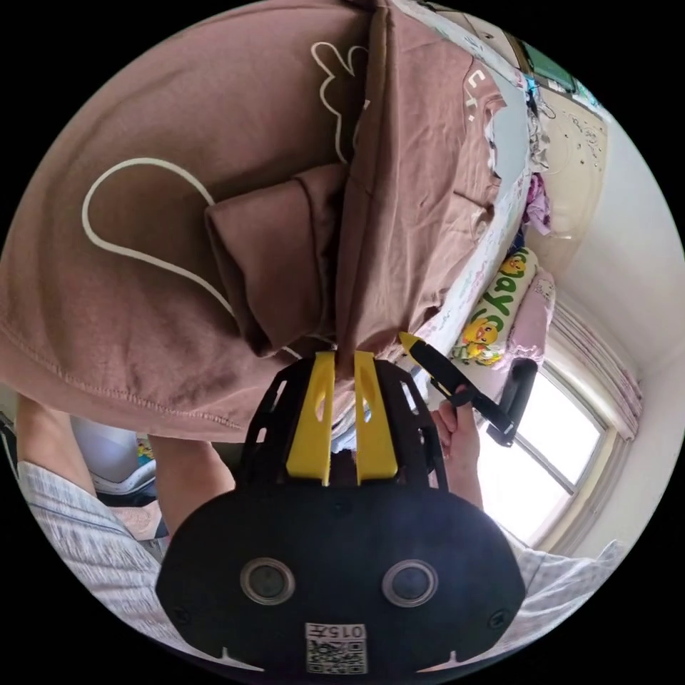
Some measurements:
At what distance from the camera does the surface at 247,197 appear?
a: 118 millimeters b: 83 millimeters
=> b
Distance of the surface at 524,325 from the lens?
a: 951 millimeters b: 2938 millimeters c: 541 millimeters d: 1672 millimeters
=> a
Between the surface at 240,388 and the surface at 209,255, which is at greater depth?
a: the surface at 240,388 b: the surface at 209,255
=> a
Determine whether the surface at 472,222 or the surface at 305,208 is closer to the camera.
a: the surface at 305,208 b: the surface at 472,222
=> a
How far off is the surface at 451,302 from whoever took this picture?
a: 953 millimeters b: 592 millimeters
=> b
